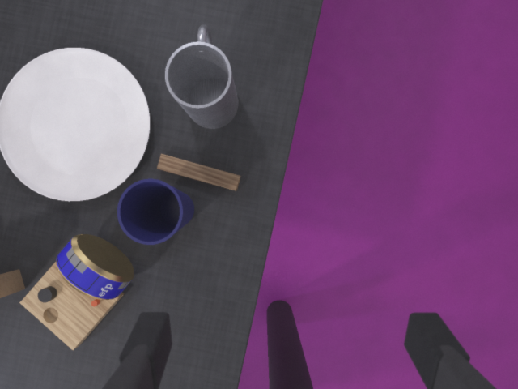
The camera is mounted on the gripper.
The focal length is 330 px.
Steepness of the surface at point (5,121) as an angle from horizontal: 29 deg
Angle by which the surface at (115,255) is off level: 90 deg
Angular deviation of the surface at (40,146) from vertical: 90 deg
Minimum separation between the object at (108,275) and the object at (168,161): 5 in
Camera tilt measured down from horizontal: 89 deg
